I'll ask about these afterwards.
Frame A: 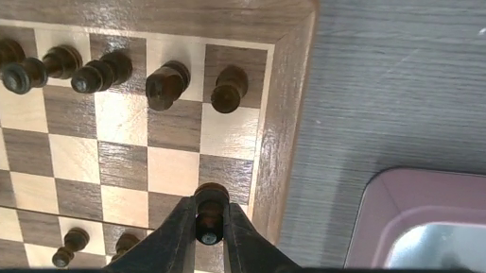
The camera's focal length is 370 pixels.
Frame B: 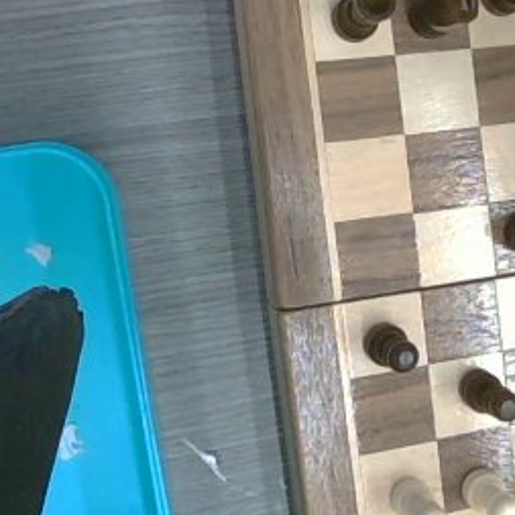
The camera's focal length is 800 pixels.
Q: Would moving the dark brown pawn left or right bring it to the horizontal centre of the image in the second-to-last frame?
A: Right.
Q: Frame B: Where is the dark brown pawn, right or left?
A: Right.
